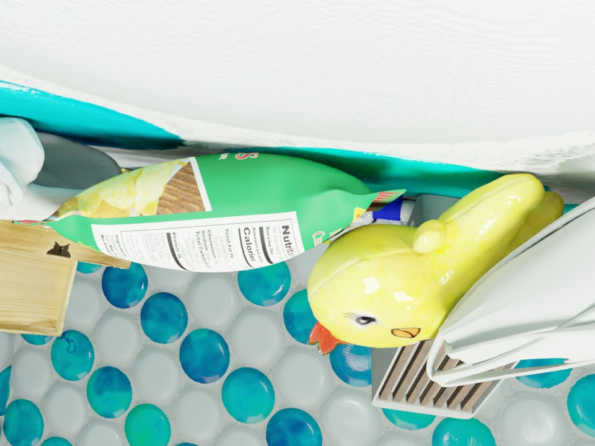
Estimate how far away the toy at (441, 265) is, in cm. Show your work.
Edge pixels: (308, 299), (564, 209)
Actual size ≈ 19.8 cm
Apparent size = √((564 − 308)² + (299 − 209)²) = 271 px
Focal length ≈ 570 px
Depth = focal length × actual size ÷ apparent size = 570 × 19.8 ÷ 271 = 41.6 cm
